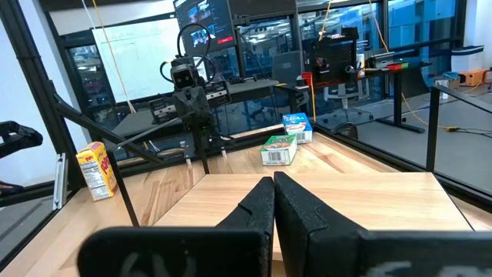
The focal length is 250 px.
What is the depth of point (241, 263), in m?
0.037
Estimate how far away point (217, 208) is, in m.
0.392
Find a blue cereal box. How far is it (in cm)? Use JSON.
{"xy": [296, 124], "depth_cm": 73.6}
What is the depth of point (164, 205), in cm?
52.4
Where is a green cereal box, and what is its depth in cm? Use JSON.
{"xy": [279, 149], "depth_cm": 61.5}
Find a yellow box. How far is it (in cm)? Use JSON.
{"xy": [93, 158], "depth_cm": 55.9}
